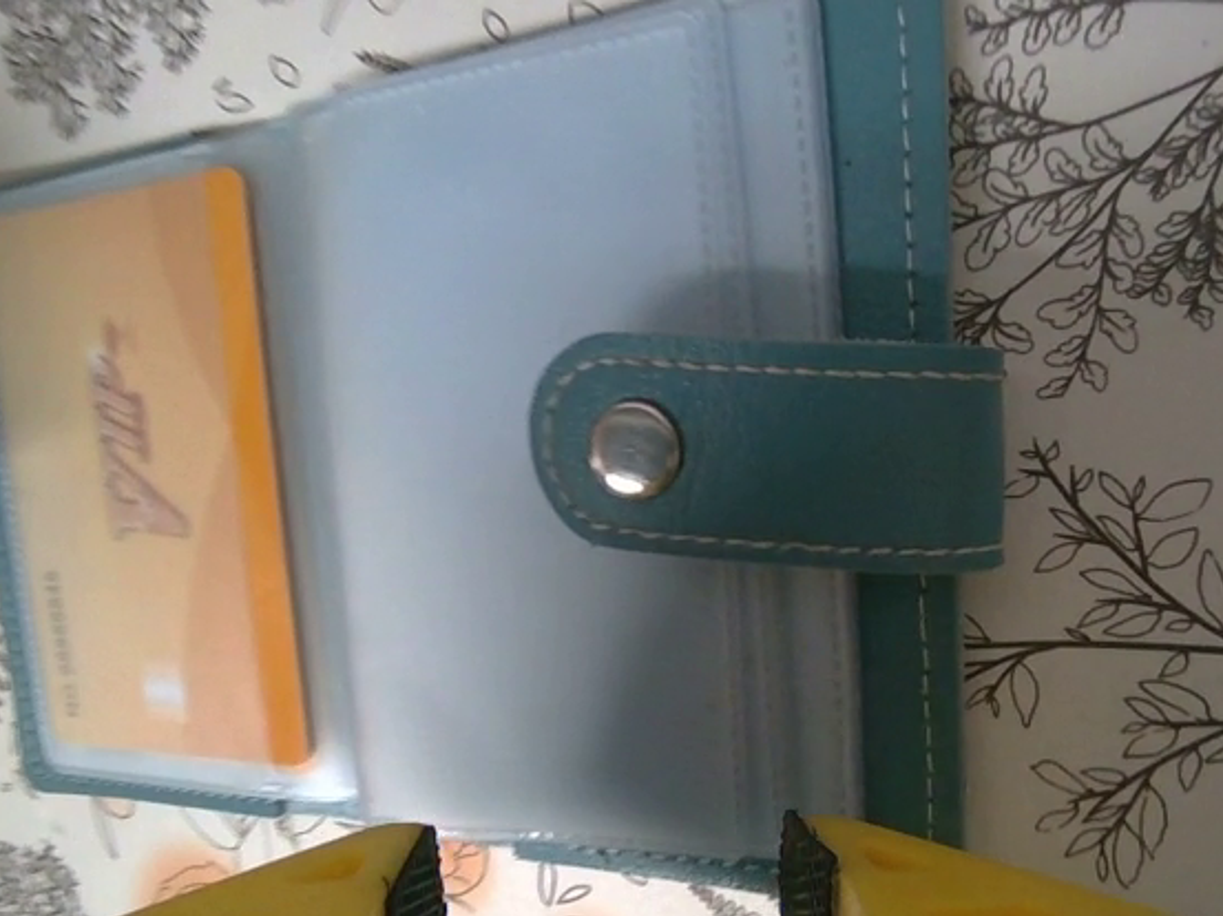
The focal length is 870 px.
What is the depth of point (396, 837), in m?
0.084
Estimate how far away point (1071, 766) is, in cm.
9.3
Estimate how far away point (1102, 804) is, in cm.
9.2
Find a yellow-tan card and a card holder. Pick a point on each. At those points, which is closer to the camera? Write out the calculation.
Yellow-tan card: at (116, 293), depth ~ 12.7 cm
Card holder: at (518, 242), depth ~ 10.0 cm
Depths: 10.0 < 12.7
Answer: card holder
